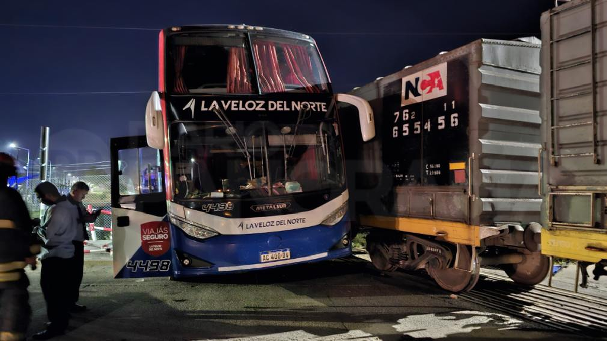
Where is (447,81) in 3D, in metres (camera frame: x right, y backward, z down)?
(2.01, -6.30, -1.24)

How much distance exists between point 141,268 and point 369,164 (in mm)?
4185

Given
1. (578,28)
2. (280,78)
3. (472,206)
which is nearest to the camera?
(578,28)

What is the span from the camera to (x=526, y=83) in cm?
625

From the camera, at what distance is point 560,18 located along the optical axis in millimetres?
4828

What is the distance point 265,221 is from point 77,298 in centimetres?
267

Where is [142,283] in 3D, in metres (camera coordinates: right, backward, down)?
(-2.77, -7.74, 1.94)

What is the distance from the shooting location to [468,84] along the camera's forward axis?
5.95 meters

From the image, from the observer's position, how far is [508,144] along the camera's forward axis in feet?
19.9

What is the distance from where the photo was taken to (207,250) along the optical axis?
20.0 feet

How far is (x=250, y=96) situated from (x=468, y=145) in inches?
124

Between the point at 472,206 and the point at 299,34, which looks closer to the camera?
the point at 472,206

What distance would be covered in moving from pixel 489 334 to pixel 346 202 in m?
2.77

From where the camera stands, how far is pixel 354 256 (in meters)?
10.4

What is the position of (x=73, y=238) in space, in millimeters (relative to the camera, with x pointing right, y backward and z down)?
(-2799, -5469, 826)

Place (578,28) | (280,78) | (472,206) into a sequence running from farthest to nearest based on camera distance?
(280,78)
(472,206)
(578,28)

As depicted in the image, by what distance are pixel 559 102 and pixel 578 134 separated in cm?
42

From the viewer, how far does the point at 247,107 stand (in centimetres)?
661

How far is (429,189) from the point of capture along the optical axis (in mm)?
6609

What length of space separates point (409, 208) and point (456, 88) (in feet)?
6.46

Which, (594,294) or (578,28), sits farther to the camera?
(594,294)

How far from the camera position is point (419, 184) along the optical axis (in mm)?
6836

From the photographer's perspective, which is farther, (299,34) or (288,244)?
(299,34)
